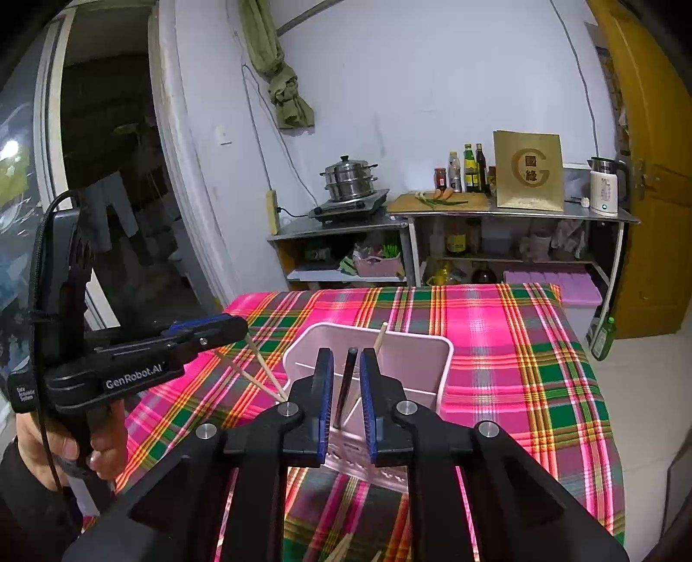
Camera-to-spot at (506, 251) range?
That's 47.8 inches.
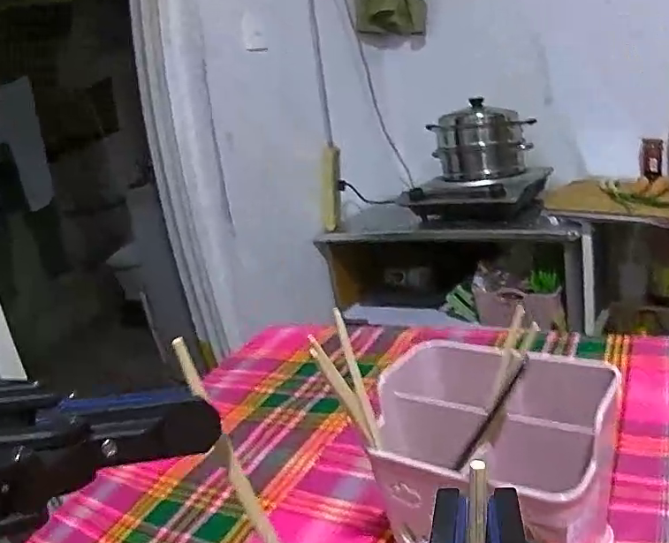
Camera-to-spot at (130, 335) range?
That's 117.1 inches.
